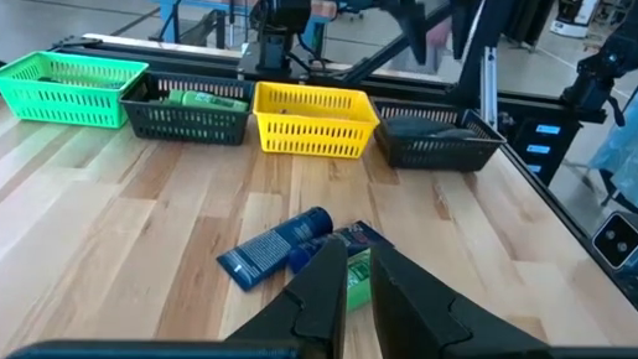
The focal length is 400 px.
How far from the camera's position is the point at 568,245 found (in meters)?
0.42

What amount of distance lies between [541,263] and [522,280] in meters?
0.04

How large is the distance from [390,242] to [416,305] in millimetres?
331

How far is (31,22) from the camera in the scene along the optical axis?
366.6 cm

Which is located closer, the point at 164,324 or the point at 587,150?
the point at 164,324

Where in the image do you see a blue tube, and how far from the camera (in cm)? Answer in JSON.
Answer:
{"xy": [275, 245], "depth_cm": 34.4}

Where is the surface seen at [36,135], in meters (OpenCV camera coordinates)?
(-0.335, -0.052, 0.476)

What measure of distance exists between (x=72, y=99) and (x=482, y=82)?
62.9cm

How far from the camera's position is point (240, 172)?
46.6 cm

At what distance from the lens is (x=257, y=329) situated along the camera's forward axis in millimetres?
61

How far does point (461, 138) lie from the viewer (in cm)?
50.1

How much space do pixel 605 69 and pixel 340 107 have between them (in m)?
0.52

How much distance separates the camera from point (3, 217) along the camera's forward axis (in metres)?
0.35

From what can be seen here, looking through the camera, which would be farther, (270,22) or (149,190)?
(270,22)

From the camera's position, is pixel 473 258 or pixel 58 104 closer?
pixel 473 258

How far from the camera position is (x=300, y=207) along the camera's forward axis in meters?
0.42

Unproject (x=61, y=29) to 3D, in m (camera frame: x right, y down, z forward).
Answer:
(-2.289, -1.335, 3.602)

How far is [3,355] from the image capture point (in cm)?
24.5
